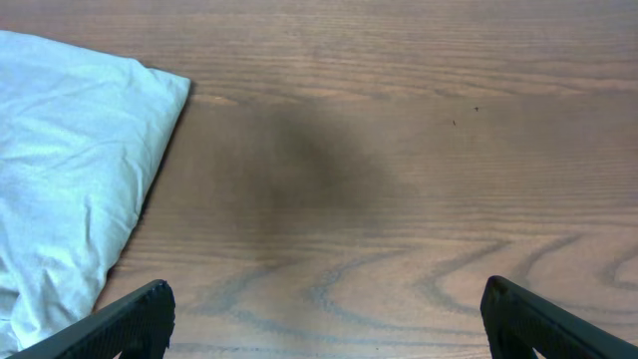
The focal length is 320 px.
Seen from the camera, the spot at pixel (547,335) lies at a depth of 6.8 cm.
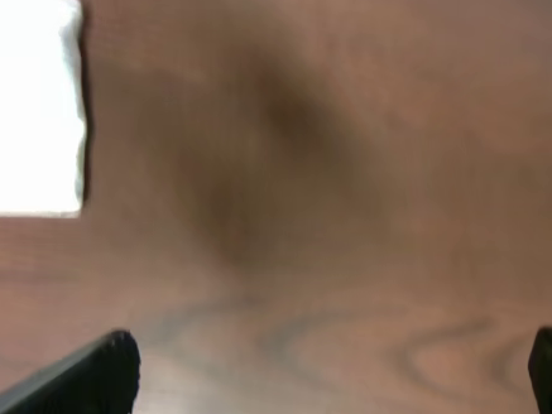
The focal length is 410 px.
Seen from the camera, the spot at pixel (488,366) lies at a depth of 35.5 cm.
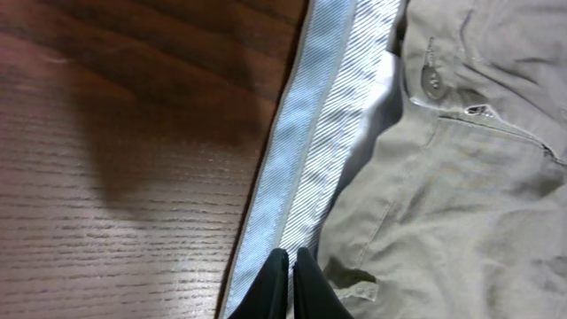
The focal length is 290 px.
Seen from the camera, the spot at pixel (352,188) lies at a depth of 15.2 cm.
